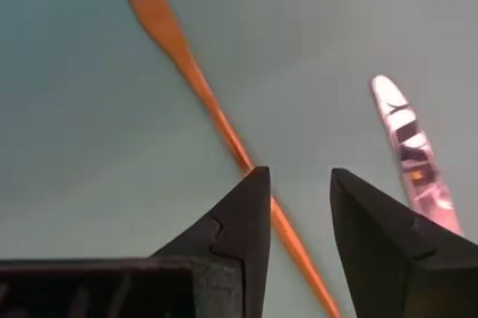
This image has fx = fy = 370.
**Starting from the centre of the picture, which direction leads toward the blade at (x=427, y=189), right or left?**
Right.

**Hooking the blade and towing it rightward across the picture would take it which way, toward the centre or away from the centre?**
Away from the centre.

